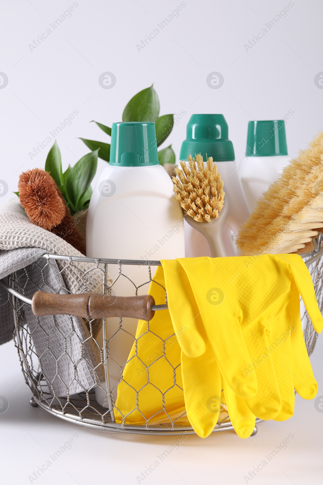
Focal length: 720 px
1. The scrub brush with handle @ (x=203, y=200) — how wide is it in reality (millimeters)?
45 millimetres
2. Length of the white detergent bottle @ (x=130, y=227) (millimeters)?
270 millimetres
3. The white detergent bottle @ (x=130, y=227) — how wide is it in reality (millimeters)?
92 millimetres
